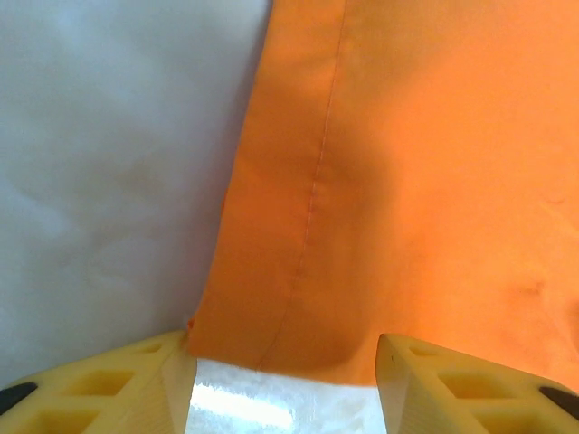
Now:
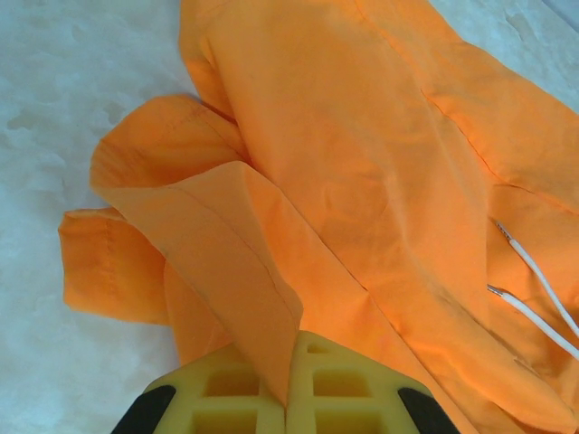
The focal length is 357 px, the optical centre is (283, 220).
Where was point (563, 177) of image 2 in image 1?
out of view
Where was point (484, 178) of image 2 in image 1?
out of view
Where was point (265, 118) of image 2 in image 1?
out of view
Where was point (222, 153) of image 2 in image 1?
out of view
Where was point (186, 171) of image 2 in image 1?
out of view
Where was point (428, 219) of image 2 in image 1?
out of view
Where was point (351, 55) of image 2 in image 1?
out of view
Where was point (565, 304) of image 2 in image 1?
out of view
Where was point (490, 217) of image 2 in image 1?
out of view
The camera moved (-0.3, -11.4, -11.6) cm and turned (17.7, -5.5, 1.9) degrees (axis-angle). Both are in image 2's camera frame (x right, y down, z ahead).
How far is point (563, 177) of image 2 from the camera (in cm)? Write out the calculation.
Match in image 1: out of view, so can't triangulate
Depth ~ 29.6 cm
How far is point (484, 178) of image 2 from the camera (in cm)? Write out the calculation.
Match in image 1: out of view, so can't triangulate
Depth ~ 28.5 cm
